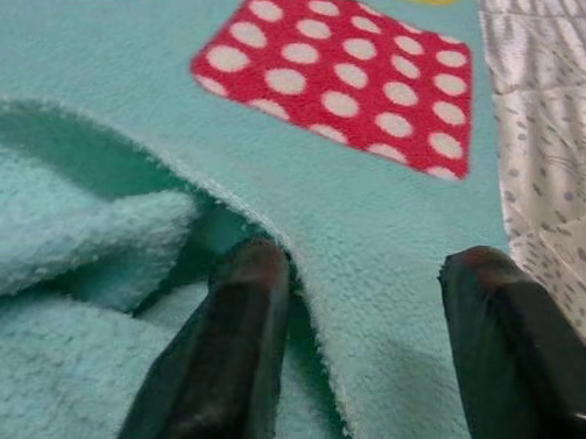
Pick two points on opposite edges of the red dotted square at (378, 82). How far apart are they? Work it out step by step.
Physical span ≈ 13.5 cm
Opposite edges: (227, 22), (470, 119)
Apparent span = √((470 − 227)² + (119 − 22)²) = 262 px
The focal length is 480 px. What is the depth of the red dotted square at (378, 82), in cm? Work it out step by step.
Distance = focal length × physical span / apparent span = 480 × 13.5 / 262 = 24.7 cm
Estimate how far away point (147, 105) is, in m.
0.176
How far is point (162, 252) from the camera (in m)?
0.094
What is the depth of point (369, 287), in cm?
12.6
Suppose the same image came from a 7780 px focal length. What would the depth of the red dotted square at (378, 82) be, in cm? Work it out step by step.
Distance = focal length × physical span / apparent span = 7780 × 13.5 / 262 = 400.9 cm
